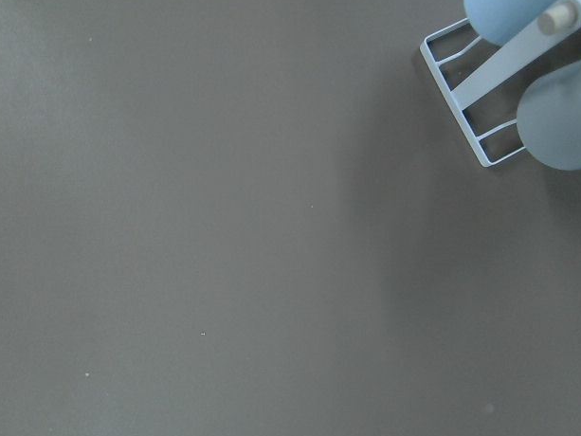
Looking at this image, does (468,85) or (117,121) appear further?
(117,121)

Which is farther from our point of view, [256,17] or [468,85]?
[256,17]

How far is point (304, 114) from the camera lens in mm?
410

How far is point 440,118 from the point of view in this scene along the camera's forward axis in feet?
1.348

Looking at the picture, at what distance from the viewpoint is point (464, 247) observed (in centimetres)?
40.4

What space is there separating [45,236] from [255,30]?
271 mm

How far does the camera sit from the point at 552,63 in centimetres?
41.4

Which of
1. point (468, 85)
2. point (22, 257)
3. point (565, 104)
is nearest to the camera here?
point (565, 104)

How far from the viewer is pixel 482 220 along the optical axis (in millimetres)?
405

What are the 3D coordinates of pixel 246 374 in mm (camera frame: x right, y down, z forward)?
(-39, 140, 394)

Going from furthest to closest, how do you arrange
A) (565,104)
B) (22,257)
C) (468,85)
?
(22,257)
(468,85)
(565,104)

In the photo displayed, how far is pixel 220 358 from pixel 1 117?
301 millimetres

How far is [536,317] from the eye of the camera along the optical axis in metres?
0.400

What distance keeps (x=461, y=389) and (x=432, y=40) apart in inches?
12.68

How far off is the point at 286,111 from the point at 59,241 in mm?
239

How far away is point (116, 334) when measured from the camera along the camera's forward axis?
0.395 m

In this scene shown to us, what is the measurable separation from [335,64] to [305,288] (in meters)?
0.210

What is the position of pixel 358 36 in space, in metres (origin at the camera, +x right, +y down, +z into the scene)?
(0.064, -0.171, 0.415)

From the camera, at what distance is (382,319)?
0.399 m

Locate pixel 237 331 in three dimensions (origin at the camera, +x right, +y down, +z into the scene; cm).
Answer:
(-4.8, 10.2, 39.7)

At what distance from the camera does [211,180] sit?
0.405 meters

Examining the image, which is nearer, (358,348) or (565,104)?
(565,104)

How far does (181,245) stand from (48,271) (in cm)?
12.2
